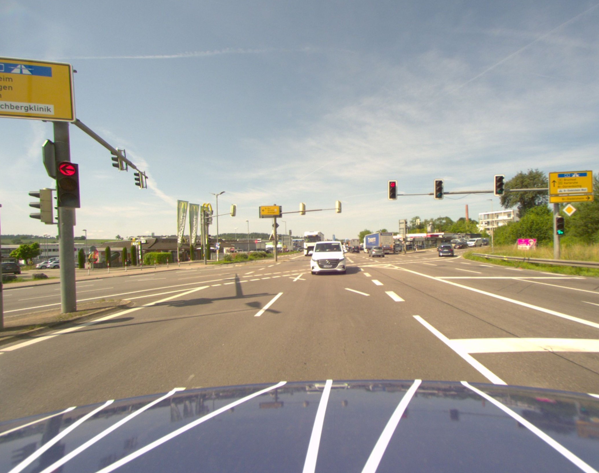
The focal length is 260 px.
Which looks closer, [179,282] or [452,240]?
[179,282]

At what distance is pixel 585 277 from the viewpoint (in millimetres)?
11870

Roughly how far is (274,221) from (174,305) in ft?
148

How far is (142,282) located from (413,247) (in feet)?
190

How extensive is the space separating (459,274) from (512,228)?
30.3 metres

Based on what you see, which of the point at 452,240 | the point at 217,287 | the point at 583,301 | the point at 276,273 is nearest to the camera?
the point at 583,301

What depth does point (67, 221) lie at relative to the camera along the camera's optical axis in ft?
24.3

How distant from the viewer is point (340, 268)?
14610mm

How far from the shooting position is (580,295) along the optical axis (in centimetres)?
751

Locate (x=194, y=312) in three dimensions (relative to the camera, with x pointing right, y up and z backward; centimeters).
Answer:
(-281, -208, -747)

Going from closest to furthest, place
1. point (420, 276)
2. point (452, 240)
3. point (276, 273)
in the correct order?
1. point (420, 276)
2. point (276, 273)
3. point (452, 240)

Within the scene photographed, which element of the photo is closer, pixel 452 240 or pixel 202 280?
pixel 202 280

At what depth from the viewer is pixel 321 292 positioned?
30.6 feet

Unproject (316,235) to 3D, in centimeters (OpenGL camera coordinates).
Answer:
(301, 9, -4165)

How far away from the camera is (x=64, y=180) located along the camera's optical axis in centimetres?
720

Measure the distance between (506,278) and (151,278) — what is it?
21.8 meters

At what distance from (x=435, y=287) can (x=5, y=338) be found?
1155 cm

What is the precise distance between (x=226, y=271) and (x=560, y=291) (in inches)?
791

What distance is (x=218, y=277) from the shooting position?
16.9 metres

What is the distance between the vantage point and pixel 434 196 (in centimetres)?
1692

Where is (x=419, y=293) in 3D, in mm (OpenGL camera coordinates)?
(4005, -1905, -8230)

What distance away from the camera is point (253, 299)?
8.78m

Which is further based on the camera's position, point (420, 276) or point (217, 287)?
point (420, 276)
